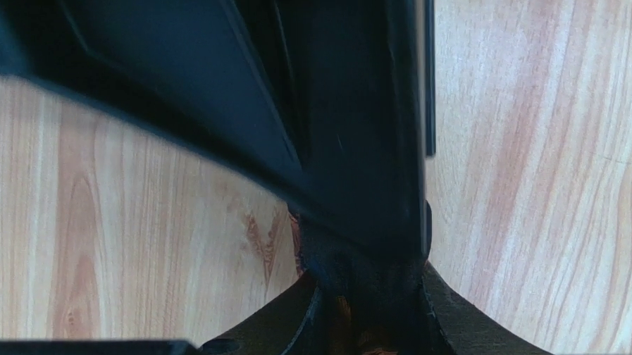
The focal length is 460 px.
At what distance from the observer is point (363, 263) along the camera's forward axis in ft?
0.347

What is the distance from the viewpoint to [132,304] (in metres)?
0.167

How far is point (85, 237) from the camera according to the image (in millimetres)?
166

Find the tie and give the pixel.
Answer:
[358,351]

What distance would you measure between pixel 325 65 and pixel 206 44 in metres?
0.020

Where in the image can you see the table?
(606, 155)

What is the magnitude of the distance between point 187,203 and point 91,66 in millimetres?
80

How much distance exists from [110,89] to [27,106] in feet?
0.313

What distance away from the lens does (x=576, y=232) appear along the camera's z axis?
144mm

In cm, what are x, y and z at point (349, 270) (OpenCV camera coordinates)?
(0.8, 2.2, 10.8)

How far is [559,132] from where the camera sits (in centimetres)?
14.1

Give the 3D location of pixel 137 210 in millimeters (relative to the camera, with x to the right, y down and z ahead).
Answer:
(-59, 11, 162)

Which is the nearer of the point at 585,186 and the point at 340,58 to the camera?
the point at 340,58

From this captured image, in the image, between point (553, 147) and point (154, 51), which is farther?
point (553, 147)

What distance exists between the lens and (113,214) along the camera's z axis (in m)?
0.164

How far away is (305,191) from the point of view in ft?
0.314

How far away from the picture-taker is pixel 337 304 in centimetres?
11.1

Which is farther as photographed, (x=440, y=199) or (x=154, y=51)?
(x=440, y=199)

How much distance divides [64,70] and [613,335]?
0.175m
